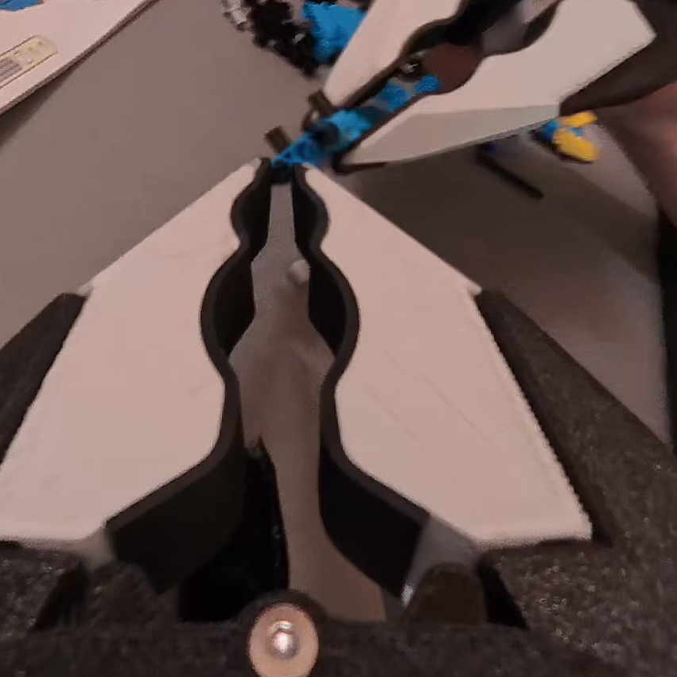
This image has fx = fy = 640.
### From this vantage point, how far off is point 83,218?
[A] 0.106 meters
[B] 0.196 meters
[B] 0.196 meters

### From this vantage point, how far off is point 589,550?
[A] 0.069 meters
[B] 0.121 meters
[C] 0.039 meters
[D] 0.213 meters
[A] 0.069 meters

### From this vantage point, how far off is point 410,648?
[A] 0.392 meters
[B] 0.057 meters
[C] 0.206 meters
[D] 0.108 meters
[B] 0.057 meters

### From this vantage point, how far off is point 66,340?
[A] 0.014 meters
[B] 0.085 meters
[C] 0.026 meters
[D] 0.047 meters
[B] 0.085 meters

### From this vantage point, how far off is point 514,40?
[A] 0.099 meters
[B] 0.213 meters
[B] 0.213 meters

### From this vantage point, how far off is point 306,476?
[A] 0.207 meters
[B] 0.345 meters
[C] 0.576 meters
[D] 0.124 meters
[A] 0.207 meters

